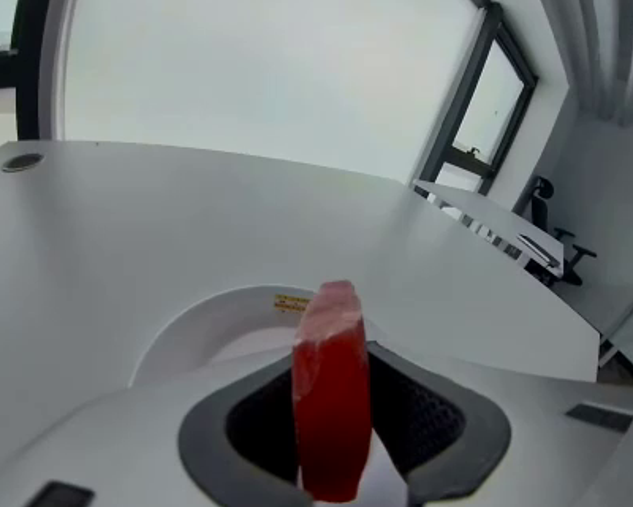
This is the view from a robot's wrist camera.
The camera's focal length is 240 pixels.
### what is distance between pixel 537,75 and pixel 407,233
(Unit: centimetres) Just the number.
207.0

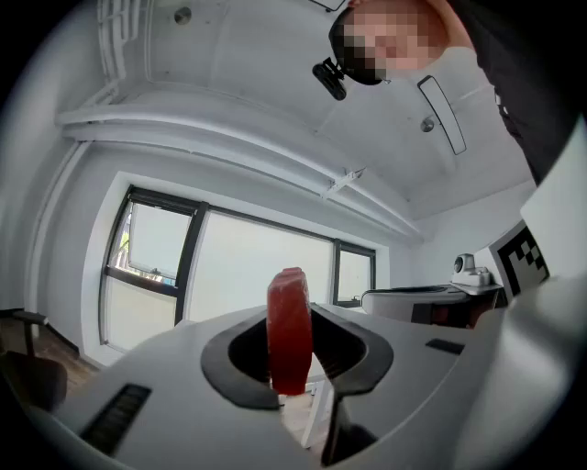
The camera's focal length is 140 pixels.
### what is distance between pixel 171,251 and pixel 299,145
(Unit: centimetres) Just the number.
148.6

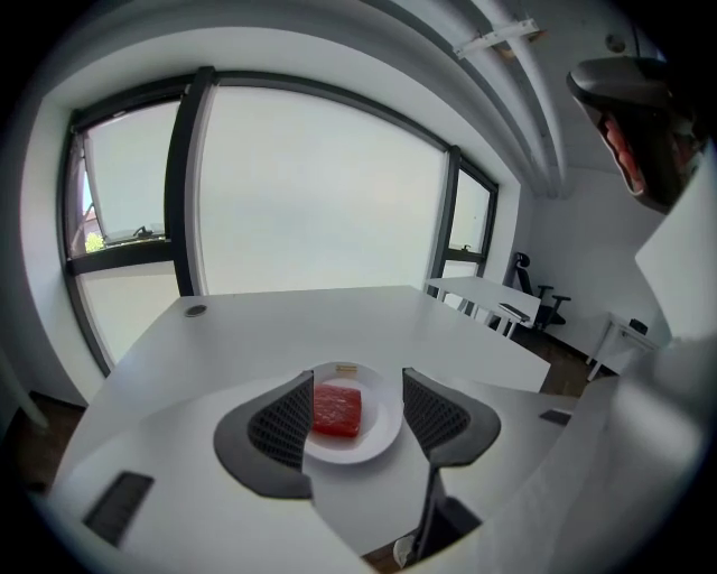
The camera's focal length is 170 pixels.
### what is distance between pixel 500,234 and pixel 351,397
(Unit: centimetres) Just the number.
216.7

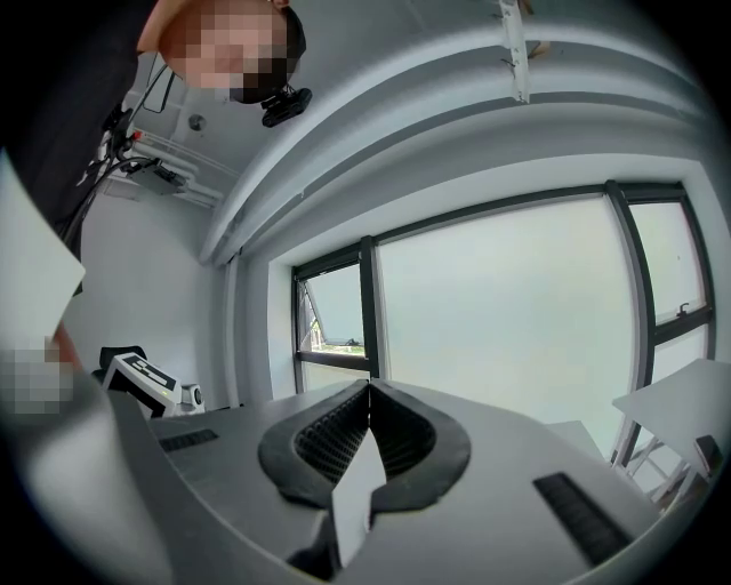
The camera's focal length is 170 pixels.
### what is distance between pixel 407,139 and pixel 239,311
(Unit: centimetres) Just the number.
221.4

